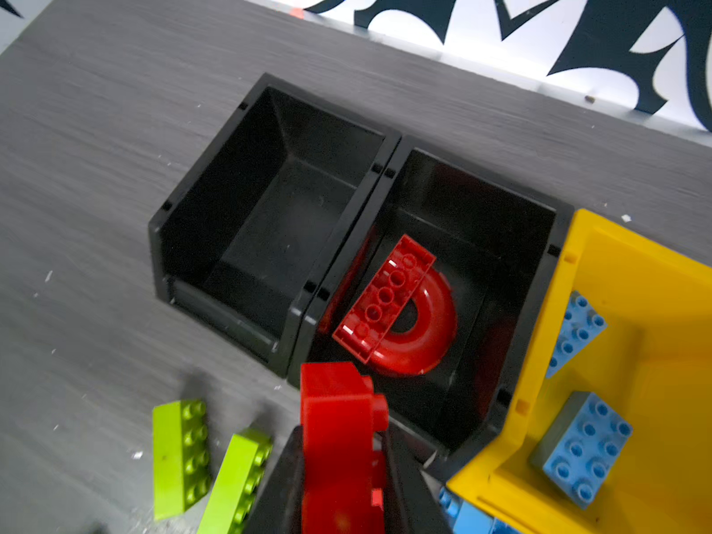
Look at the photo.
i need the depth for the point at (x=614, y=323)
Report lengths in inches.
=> Looks like 9.8 inches.
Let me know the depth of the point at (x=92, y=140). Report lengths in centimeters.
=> That's 31.6 centimeters.
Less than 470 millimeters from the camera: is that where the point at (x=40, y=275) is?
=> yes
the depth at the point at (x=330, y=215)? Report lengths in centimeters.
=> 27.9 centimeters, roughly.
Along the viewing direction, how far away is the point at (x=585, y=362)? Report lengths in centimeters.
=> Looks like 23.8 centimeters.
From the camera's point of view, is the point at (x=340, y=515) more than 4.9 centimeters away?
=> yes
